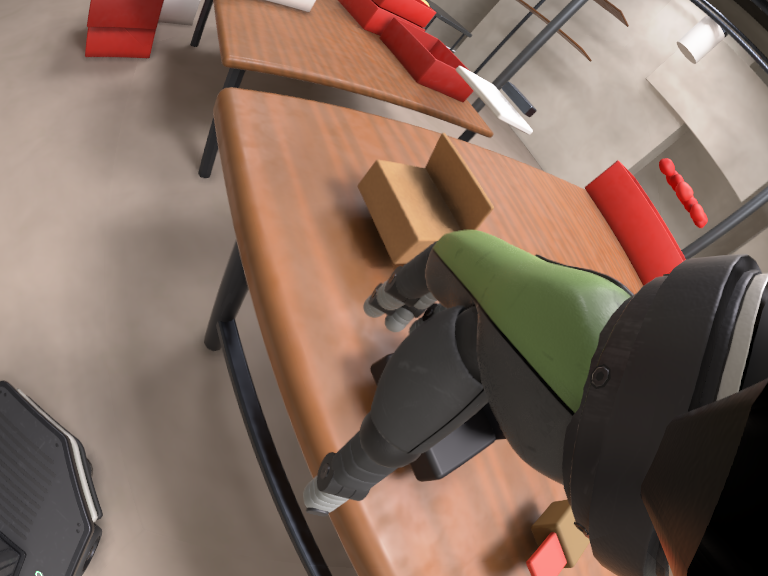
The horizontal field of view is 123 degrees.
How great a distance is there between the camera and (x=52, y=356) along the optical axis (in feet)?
2.34

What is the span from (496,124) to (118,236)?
4.43 metres

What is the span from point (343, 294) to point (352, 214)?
0.407 feet

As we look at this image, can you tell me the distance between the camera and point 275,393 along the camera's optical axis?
42.79 inches

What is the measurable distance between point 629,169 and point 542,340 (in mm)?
4642

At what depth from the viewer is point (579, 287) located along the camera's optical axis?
0.217ft

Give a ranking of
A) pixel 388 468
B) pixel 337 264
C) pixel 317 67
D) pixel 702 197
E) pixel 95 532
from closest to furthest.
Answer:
pixel 388 468
pixel 337 264
pixel 95 532
pixel 317 67
pixel 702 197

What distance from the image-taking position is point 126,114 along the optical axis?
1.24 m

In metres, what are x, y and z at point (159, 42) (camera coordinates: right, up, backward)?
(-1.442, 1.577, -1.588)

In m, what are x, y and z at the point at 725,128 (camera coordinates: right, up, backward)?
(3.664, 1.711, -2.289)

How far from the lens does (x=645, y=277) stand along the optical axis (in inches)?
49.87

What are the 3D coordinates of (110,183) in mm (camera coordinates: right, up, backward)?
(-1066, 407, -1064)

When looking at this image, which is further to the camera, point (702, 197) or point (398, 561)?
point (702, 197)

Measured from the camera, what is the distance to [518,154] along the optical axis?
3.98 meters

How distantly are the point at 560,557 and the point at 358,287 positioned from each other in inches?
15.24

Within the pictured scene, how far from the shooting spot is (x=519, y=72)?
424.7 centimetres

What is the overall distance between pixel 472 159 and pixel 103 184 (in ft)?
4.34

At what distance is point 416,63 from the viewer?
59.59 inches

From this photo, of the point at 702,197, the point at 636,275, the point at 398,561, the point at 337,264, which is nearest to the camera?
the point at 398,561

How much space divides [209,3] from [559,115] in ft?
13.80

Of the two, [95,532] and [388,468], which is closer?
[388,468]

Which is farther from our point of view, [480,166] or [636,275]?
[636,275]

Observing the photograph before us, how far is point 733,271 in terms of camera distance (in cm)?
3.5
